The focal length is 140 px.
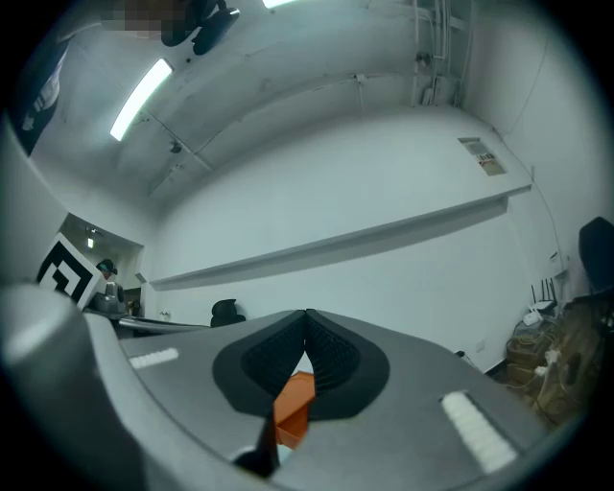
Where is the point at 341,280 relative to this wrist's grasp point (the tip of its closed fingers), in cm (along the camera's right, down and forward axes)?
(25.9, 23.7, 93.8)

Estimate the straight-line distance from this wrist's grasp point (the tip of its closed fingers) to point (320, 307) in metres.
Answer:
1.02

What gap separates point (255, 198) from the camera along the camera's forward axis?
1391mm

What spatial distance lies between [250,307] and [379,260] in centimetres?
114.5

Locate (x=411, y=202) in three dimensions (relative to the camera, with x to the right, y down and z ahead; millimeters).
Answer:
(760, -285, 912)

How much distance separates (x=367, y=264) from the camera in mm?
1025

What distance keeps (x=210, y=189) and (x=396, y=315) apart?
2.52 metres

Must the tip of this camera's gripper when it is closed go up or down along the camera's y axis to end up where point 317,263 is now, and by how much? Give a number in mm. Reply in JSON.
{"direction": "down", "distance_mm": 120}

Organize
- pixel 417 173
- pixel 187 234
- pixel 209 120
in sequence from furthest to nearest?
pixel 187 234
pixel 209 120
pixel 417 173

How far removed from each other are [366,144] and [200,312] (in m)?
2.50

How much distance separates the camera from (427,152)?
0.98 metres

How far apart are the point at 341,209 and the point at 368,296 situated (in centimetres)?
67.0

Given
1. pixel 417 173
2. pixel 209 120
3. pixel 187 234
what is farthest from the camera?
pixel 187 234

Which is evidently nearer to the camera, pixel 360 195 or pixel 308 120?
pixel 360 195

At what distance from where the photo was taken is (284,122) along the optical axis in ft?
4.88

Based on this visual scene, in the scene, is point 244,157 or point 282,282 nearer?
point 282,282

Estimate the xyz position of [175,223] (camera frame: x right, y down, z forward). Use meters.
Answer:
(-2.159, -0.290, 1.877)

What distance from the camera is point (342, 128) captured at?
1.38 m

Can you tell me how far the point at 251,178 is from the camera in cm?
151.9

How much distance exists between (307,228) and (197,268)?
130.6cm

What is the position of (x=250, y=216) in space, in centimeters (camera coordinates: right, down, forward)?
(-54.1, -24.4, 132.9)

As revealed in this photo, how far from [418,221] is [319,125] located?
157.2 cm

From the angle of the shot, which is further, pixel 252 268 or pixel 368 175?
pixel 252 268

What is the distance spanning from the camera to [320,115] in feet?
4.80

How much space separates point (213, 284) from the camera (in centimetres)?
139.7

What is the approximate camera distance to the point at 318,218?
1.10m

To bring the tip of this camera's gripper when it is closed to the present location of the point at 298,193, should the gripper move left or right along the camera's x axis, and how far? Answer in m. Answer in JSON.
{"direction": "left", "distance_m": 0.067}
